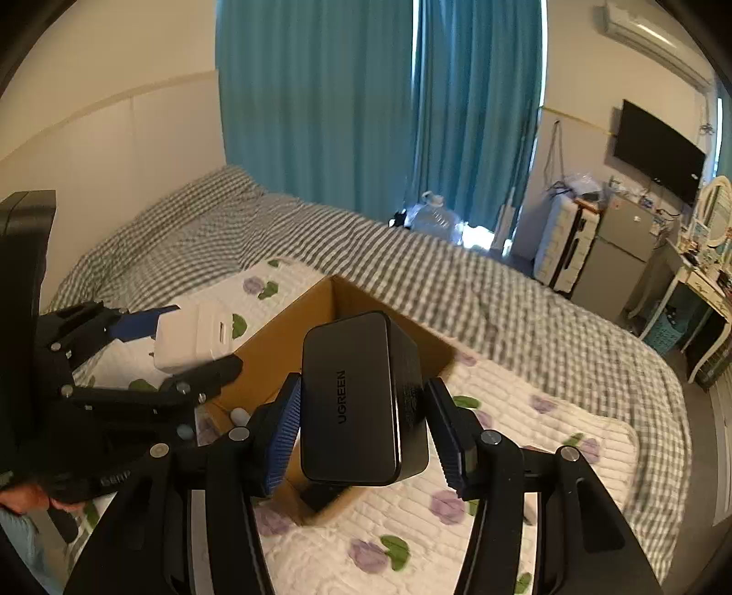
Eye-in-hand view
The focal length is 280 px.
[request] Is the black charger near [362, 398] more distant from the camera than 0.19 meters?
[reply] no
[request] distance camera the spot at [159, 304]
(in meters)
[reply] about 0.377 meters
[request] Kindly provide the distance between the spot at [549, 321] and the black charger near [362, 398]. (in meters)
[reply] about 0.468 meters
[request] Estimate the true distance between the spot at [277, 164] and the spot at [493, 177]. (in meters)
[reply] about 1.544 meters
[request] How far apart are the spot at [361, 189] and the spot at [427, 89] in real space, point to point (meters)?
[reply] about 1.016 meters
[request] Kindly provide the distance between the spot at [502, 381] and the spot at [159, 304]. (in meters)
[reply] about 0.543 meters
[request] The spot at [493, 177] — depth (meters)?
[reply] about 1.798 meters
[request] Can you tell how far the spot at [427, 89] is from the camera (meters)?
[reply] about 1.618 meters
